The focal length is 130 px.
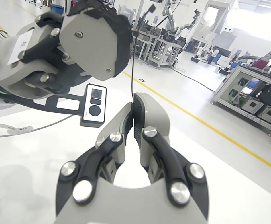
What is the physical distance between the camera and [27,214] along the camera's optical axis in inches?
9.17

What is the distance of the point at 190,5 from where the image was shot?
4.595m

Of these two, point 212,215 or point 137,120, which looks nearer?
point 137,120

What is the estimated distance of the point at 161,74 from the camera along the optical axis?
3559 millimetres

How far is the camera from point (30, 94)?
123 millimetres

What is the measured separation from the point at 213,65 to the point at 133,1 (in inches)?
184.32

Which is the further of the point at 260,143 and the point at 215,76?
the point at 215,76

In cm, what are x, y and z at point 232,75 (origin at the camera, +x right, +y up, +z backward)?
(200.0, 77.4, -263.6)

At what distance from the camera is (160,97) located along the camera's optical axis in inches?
94.68

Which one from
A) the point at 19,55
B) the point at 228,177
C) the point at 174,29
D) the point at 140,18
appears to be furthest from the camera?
the point at 140,18

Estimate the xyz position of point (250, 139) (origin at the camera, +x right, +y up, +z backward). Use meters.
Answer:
(1.902, -0.437, -2.219)

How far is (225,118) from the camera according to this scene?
8.390ft

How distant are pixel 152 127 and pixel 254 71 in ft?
11.338

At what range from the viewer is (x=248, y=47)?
5023 millimetres

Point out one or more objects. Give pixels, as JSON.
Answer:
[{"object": "zip tie", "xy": [132, 69]}]

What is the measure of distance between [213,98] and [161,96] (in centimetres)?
142.4

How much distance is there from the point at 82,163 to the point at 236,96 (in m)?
3.525

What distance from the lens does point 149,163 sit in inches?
3.59
